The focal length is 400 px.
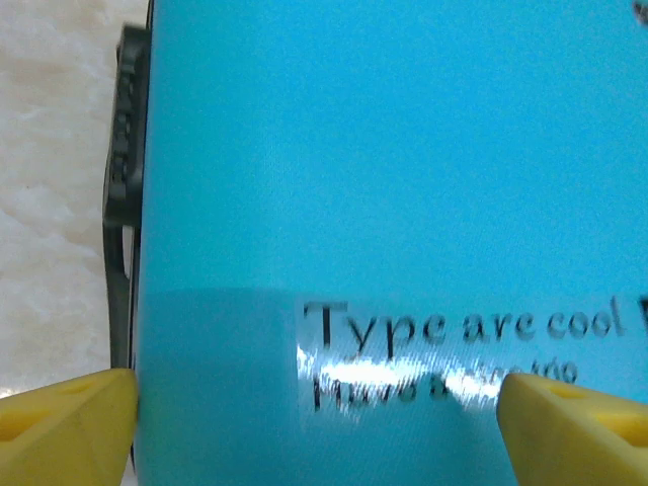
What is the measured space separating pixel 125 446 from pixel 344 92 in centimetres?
10.6

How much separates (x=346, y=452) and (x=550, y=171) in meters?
0.11

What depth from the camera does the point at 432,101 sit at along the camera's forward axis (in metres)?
0.12

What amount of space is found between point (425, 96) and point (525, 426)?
0.306 feet

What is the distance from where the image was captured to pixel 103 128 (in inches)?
12.21

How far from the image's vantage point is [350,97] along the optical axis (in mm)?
115

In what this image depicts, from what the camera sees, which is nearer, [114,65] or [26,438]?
[26,438]

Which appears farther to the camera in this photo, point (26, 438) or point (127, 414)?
point (127, 414)

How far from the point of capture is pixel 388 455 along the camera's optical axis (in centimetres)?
9.6

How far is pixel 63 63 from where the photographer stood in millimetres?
317

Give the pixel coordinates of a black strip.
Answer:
(124, 203)

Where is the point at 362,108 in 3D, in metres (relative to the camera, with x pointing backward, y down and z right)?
(-0.115, -0.040, 0.013)

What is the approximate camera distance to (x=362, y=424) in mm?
96

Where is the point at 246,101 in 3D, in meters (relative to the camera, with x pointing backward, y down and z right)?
(-0.107, -0.039, -0.019)

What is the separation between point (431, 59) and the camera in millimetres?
126

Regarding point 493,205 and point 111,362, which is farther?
point 111,362

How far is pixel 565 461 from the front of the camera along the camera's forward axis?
0.234 ft

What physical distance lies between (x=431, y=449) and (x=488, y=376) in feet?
0.08
